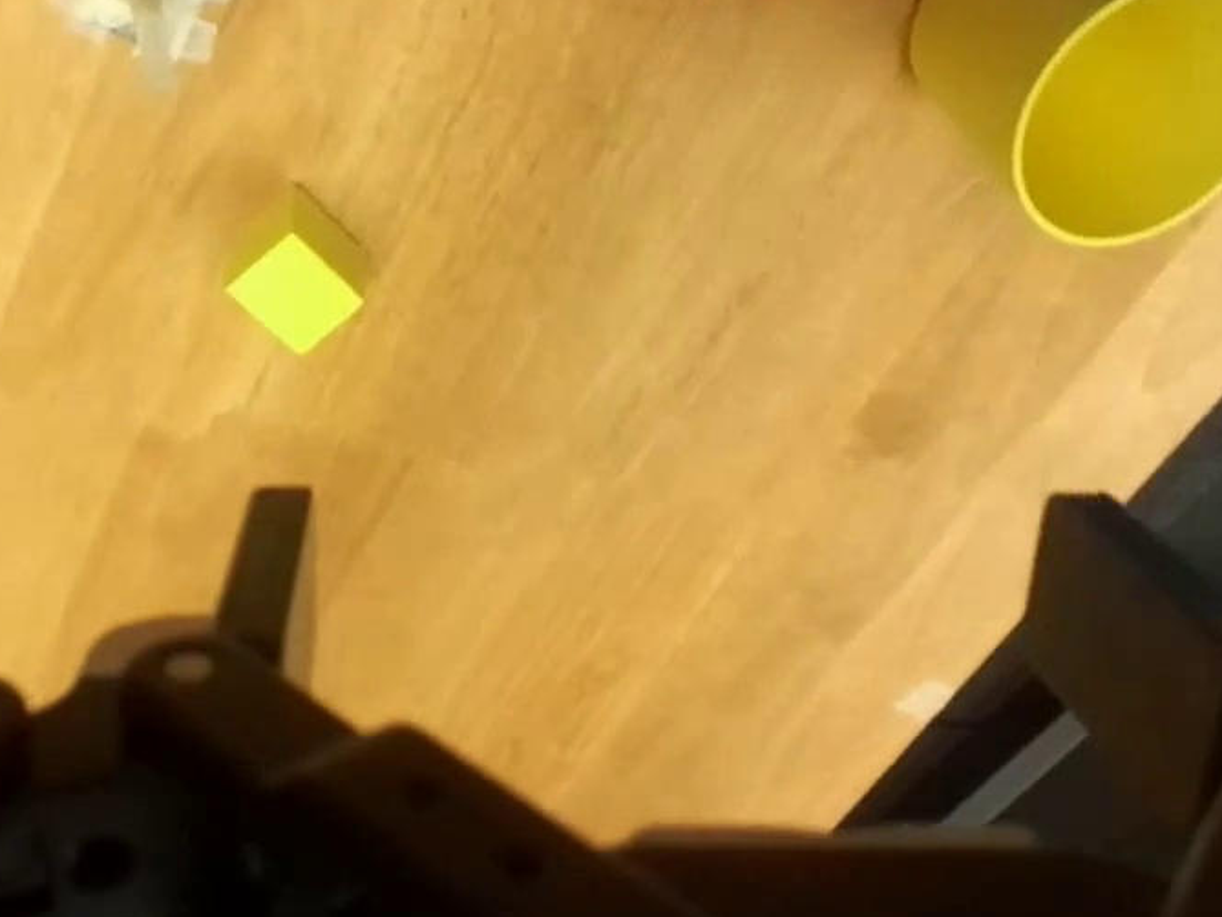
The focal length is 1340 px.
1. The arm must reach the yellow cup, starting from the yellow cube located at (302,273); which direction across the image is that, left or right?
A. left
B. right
B
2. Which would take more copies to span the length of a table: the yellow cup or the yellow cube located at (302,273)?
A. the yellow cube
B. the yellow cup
A
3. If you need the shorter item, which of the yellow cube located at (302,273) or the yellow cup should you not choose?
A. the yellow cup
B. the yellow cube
A
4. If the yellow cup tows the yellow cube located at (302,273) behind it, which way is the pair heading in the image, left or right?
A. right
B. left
A
